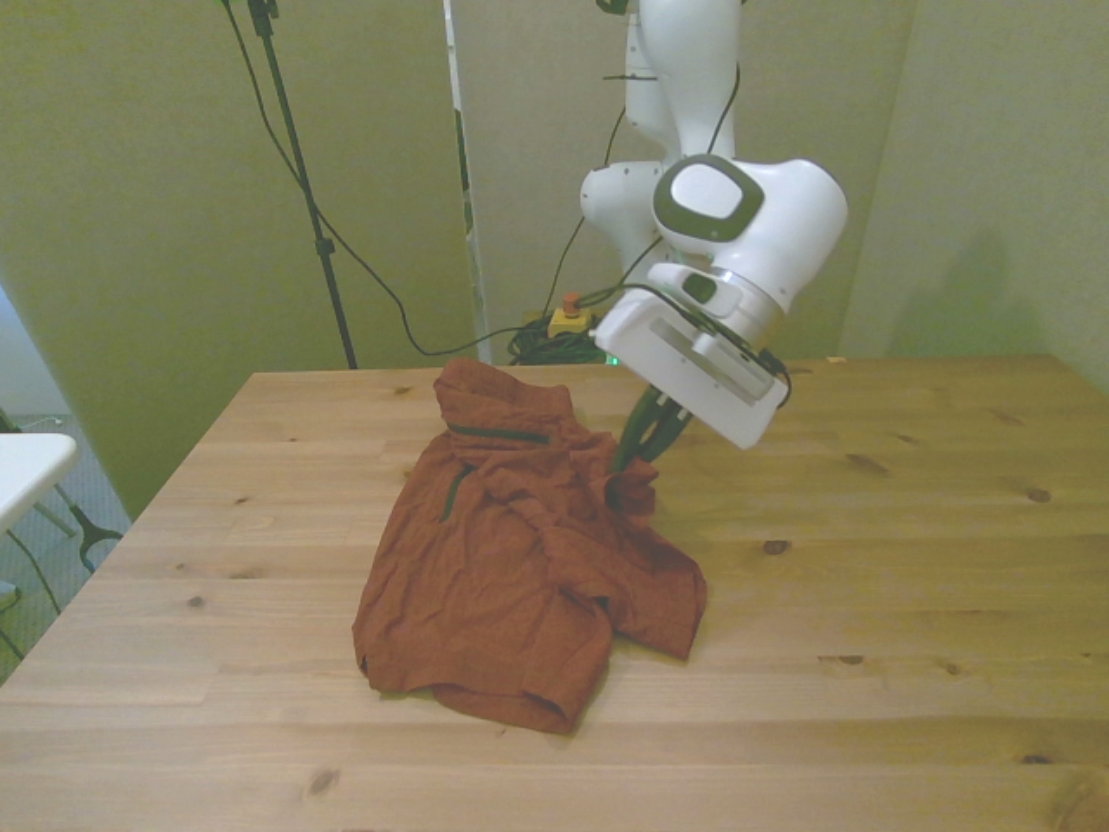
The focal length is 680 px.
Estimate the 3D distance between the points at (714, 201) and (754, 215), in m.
0.04
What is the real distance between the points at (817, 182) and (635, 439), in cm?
28.5
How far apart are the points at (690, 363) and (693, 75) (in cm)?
33.0
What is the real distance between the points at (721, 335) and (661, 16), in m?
0.34
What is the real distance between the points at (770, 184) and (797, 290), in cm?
10.1
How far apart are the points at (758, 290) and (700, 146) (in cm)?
24.9
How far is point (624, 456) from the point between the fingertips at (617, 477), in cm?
2.6
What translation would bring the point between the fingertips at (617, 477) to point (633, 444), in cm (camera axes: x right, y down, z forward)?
1.3, -3.3, -1.7
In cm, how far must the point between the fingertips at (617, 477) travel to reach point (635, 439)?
4.5
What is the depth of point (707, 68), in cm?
72.4
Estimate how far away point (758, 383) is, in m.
0.67
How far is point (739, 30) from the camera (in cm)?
71.1
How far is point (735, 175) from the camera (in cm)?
62.5
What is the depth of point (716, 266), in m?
0.65
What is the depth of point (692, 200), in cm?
63.7
